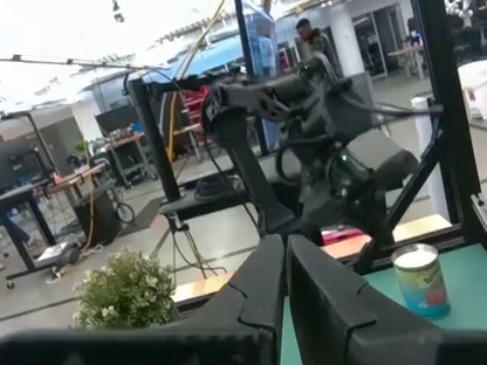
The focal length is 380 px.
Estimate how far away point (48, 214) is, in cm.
477.9
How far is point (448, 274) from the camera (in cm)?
66.2
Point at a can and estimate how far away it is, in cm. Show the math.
Position in the image: (415, 257)
Endpoints: (401, 286), (442, 276)
Apparent size = sqrt((442 - 401)^2 + (286 - 276)^2) = 42 px
Actual size ≈ 6.1 cm
Distance from the camera = focal length * actual size / apparent size = 380 * 6.1 / 42 = 55.2 cm
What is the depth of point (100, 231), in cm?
454.1
